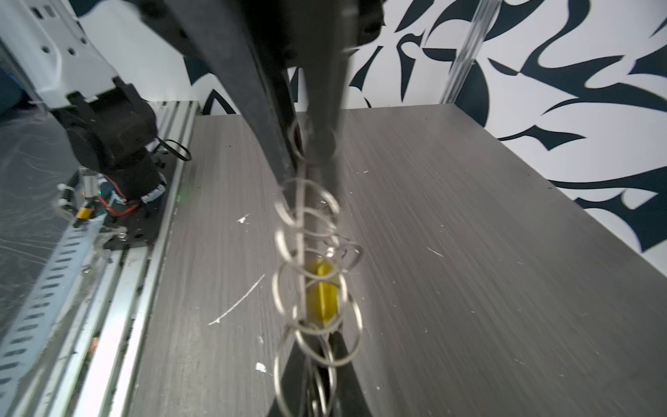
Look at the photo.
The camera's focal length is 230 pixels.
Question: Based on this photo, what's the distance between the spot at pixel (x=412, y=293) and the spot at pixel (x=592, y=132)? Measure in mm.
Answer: 479 millimetres.

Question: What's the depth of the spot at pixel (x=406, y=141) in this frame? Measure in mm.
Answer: 538 millimetres.

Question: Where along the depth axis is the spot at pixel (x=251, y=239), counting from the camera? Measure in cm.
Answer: 33.7 centimetres.

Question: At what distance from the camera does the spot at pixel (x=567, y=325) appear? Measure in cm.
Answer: 28.8 centimetres.

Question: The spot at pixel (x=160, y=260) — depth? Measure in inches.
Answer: 12.1 inches.

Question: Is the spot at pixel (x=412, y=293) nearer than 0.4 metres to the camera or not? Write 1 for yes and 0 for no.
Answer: 1

